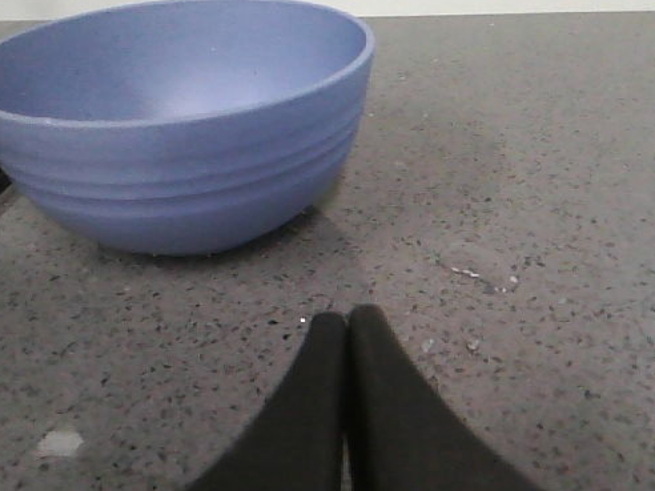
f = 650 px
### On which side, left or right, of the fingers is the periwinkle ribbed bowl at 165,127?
left

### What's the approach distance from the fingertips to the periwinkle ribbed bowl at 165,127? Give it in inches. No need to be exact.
roughly 3 in

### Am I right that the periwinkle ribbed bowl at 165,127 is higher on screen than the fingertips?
yes

